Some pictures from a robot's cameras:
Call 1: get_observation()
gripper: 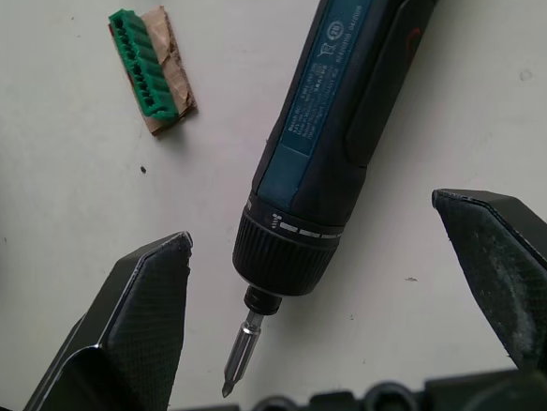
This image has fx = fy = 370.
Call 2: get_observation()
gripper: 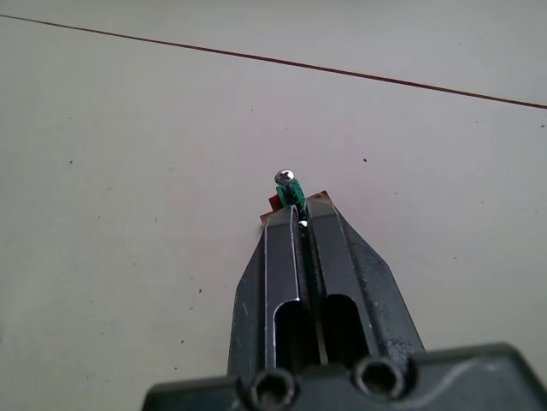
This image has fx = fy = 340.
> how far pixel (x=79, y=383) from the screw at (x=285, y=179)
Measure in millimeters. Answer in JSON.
{"result_mm": 87}
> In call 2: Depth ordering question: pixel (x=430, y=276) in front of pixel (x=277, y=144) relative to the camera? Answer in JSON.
{"result": true}
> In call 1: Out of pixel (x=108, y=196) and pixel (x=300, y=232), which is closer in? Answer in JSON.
{"result": "pixel (x=300, y=232)"}
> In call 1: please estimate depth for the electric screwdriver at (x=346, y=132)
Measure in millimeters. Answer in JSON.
{"result_mm": 115}
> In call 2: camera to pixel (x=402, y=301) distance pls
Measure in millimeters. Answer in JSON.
{"result_mm": 61}
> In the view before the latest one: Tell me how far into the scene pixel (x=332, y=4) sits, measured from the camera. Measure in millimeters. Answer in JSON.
{"result_mm": 111}
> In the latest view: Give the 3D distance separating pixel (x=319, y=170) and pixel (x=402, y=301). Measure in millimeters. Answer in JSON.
{"result_mm": 73}
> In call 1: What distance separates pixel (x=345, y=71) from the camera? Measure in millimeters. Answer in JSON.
{"result_mm": 110}
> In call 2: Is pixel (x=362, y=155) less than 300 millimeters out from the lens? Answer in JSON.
{"result": true}
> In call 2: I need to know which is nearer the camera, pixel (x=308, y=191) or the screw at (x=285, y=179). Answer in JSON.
{"result": "screw at (x=285, y=179)"}
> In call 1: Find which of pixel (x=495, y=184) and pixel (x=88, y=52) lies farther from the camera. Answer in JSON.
{"result": "pixel (x=88, y=52)"}
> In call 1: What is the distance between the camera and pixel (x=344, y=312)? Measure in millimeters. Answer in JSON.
{"result_mm": 152}
